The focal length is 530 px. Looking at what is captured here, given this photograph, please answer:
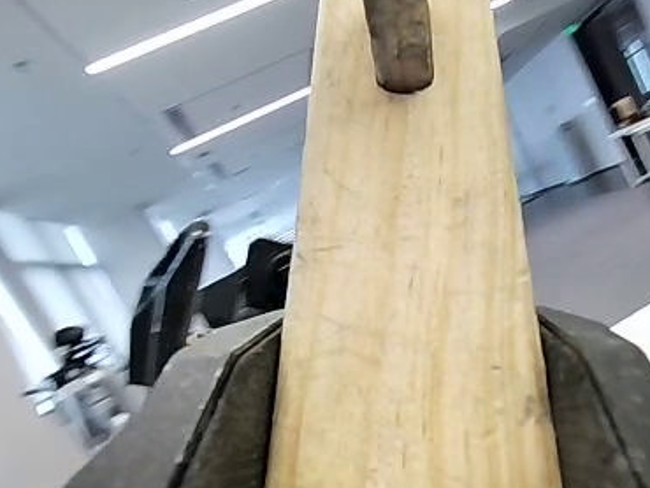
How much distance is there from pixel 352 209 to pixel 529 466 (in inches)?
1.99

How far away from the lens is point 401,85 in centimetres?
10.2

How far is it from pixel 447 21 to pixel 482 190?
0.040 m

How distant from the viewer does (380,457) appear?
2.84 inches

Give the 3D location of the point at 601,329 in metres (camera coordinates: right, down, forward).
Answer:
(0.041, 0.012, 0.072)

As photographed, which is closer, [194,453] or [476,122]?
[194,453]

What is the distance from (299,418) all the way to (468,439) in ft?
0.081

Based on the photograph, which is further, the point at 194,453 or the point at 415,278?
the point at 415,278

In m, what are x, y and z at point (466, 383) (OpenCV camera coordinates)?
(0.020, 0.020, 0.074)

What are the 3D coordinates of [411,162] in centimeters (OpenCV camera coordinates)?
(1.6, -1.5, 9.6)

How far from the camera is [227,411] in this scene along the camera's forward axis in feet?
0.229

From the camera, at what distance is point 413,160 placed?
0.313ft

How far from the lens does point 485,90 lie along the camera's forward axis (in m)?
0.099

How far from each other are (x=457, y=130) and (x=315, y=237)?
0.106 feet

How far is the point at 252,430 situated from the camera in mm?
76

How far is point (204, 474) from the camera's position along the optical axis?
0.201ft

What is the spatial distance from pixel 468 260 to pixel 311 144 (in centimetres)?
3.9

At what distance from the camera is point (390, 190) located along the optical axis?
3.70 inches

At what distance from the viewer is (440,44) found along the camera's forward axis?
106 millimetres
